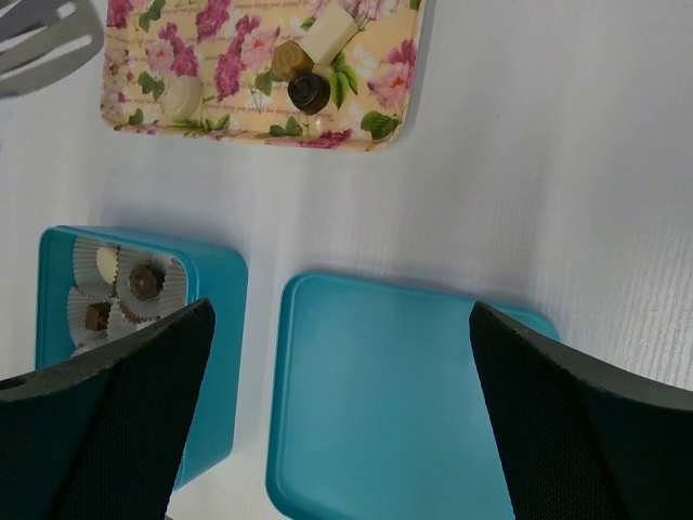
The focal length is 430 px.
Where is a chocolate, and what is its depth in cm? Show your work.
Position in the image: (145, 276)
Edge pixels: (146, 265), (146, 300)
Size in pixels = 300 - 265 = 35 px
Physical size ≈ 3.0 cm
Distance from the camera = focal length * physical size / size in pixels = 430 * 3.0 / 35 = 36.9 cm
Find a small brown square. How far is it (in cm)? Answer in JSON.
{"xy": [97, 311], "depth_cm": 39.2}
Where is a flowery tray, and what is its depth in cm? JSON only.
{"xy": [222, 42], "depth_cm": 33.0}
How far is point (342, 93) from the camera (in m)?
0.29
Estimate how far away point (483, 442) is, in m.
0.26
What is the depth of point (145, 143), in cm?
38.2
